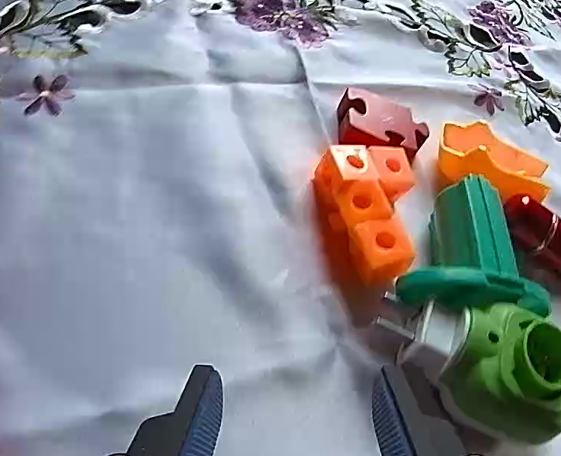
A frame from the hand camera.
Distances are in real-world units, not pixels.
A straight line from the point at (360, 126) to the point at (195, 20) would be 118 mm long.
Of the point at (195, 20) and the point at (547, 439), the camera is closer to the point at (547, 439).
The distance separating the point at (388, 313) and the point at (102, 62) is roughly 182 mm.
Between the point at (426, 218) and the point at (547, 439), the distance is 118 mm.
The scene depth at the point at (426, 218) is 220 mm.
